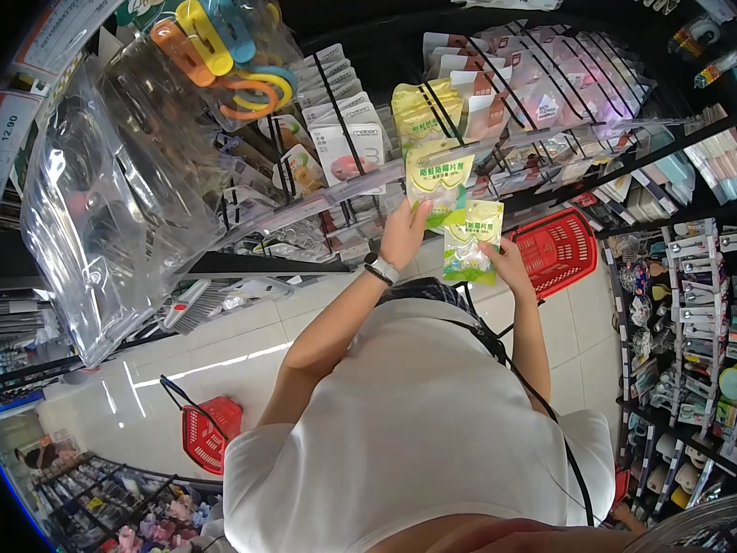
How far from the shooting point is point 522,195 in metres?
1.24

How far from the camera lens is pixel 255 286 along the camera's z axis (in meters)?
0.89

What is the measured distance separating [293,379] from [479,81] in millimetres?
553

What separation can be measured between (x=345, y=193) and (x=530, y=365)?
409 millimetres

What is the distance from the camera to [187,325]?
34.88 inches

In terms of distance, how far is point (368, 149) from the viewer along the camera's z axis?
0.41 metres

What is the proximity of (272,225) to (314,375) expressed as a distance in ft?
0.69

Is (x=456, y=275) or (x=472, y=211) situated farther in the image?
(x=456, y=275)

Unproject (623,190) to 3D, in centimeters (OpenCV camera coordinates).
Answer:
(120.0, -41.5, 88.6)

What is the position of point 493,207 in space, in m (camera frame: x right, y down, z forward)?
(0.227, -0.127, 0.472)

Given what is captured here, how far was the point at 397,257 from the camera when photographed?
1.365 feet

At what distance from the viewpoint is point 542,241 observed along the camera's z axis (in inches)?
55.34

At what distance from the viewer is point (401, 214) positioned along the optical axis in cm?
40.6

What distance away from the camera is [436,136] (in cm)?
43.4

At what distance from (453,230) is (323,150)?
277 millimetres

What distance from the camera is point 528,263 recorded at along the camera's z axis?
1.40 meters

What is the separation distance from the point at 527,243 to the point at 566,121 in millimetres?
1034

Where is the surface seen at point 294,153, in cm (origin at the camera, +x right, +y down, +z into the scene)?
(-11.5, -18.6, 39.4)

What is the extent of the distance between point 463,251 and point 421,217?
0.15 meters
